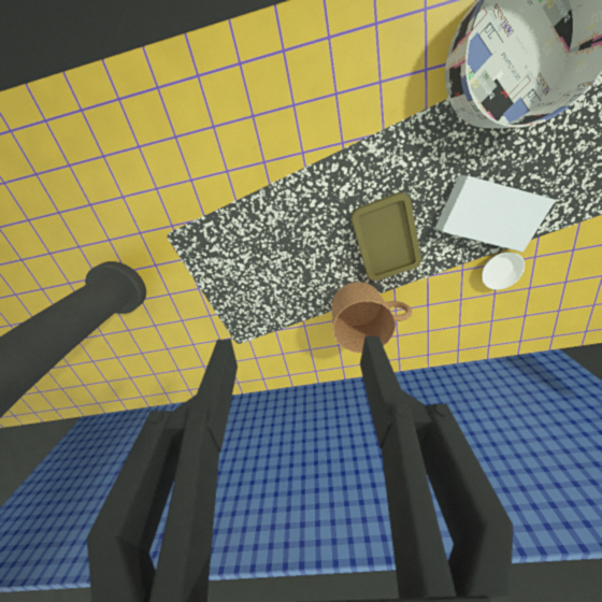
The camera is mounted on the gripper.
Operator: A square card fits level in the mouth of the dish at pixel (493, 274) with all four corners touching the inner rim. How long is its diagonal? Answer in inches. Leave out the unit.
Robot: 2.3
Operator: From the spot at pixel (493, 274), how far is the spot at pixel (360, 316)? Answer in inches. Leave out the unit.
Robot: 8.6
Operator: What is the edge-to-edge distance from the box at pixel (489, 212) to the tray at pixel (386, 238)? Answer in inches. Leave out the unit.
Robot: 1.2
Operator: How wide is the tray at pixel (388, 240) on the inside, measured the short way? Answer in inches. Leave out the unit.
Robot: 2.6
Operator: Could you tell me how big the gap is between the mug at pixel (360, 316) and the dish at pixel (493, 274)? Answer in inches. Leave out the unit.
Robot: 4.8
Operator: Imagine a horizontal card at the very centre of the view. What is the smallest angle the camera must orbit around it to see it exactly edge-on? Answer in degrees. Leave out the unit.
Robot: 63
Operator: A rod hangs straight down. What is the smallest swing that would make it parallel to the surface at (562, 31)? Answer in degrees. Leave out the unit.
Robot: 90
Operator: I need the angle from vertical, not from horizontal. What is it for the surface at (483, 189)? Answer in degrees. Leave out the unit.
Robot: 90
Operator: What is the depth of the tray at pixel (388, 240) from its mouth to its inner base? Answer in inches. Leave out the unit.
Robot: 0.3
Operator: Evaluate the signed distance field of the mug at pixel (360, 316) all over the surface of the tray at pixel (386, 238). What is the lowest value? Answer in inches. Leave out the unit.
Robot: 0.5
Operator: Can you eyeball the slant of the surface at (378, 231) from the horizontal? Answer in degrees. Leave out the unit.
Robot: 0
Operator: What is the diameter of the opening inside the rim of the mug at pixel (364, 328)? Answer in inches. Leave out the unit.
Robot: 3.5
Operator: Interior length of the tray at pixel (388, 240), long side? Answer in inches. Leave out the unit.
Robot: 3.9
